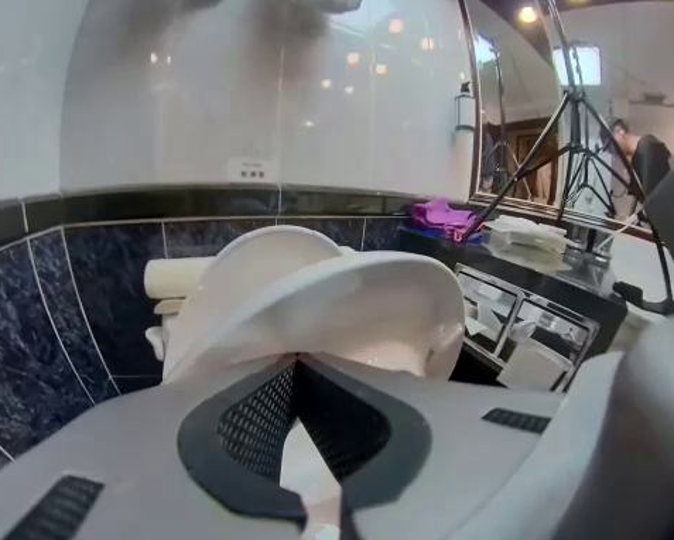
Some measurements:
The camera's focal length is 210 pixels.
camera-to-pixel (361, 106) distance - 42.3 cm.
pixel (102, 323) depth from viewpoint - 30.4 cm.
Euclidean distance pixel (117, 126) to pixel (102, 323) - 42.9 cm.
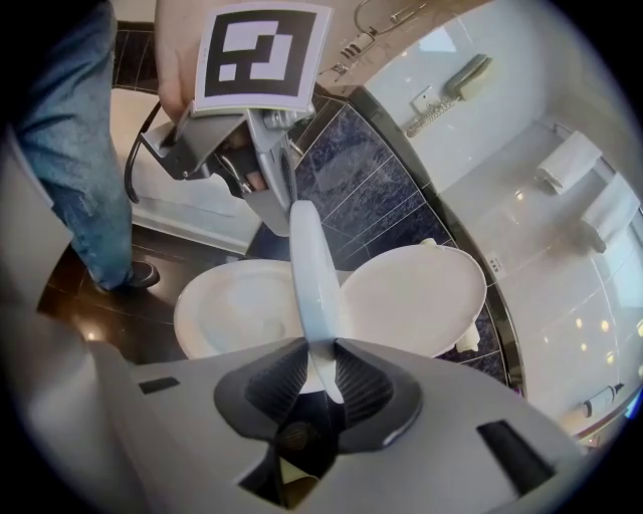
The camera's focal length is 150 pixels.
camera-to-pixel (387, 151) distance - 41.8 cm.
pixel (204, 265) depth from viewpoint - 66.8 cm.
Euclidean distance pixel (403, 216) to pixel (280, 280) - 66.3 cm.
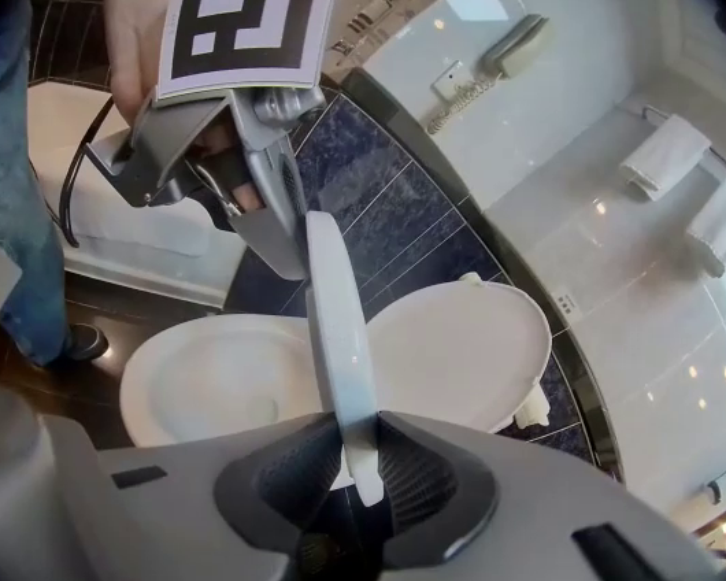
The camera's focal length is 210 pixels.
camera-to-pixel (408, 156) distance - 46.6 cm.
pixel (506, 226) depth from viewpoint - 58.1 cm.
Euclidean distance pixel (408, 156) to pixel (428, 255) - 40.1 cm.
